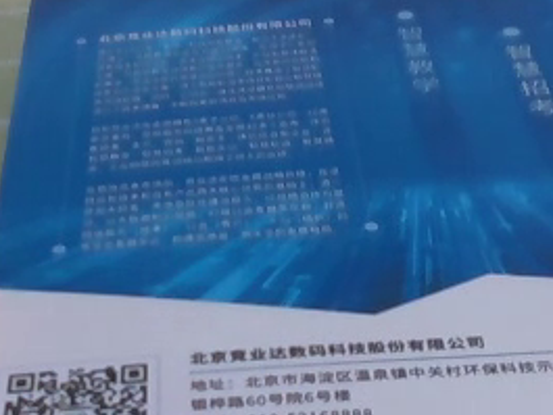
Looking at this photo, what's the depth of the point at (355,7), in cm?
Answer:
Approximately 35.5 centimeters.
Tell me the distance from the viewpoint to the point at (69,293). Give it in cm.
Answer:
About 26.0 centimeters.
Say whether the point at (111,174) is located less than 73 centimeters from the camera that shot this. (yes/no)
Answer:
Yes.
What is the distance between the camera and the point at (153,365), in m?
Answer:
Depth: 0.241 meters.
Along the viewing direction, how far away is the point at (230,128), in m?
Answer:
The camera is 0.308 meters from the point at (230,128).
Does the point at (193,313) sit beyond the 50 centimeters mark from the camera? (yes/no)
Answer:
No.
